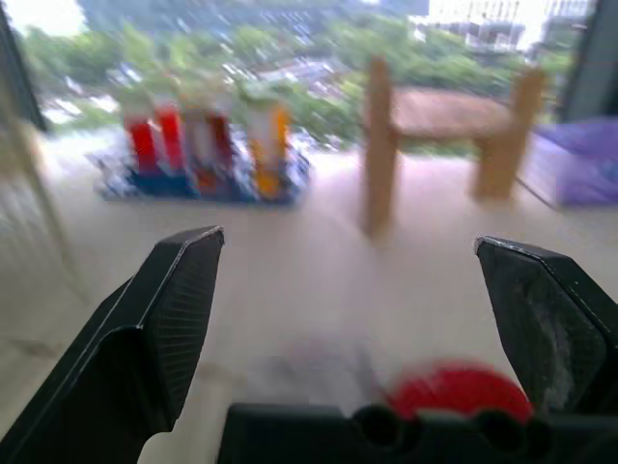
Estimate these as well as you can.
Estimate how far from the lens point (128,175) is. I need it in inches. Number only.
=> 18.5
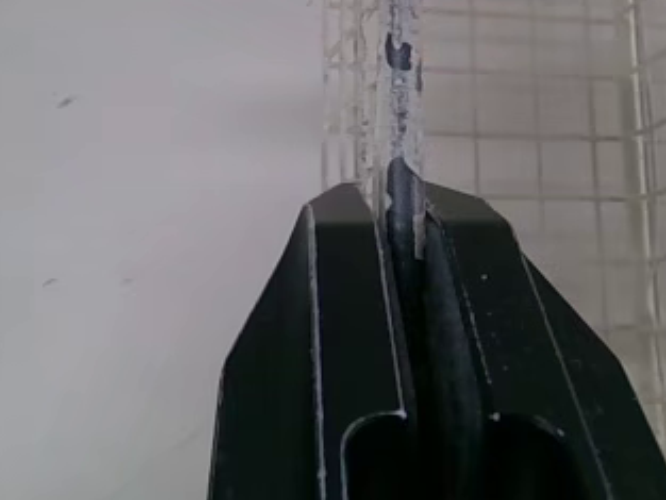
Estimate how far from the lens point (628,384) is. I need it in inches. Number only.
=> 2.7
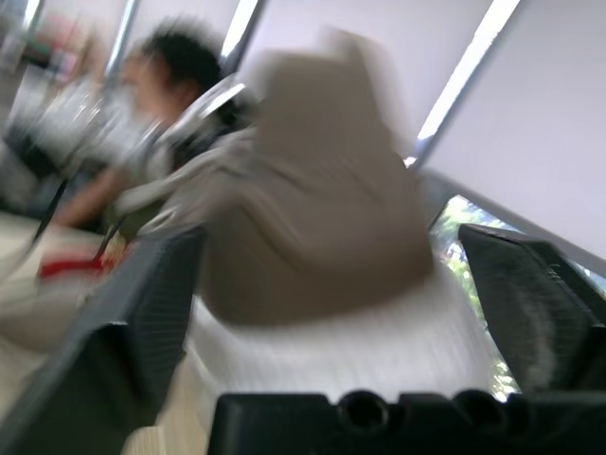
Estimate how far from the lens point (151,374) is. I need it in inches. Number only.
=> 2.9
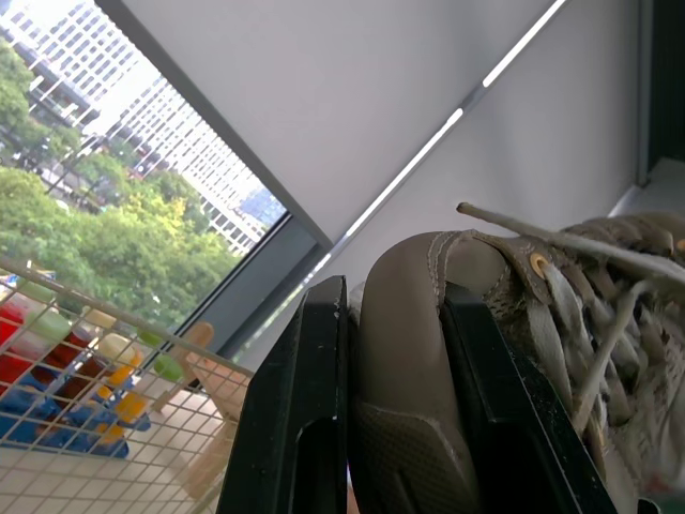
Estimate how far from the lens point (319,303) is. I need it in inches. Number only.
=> 3.1
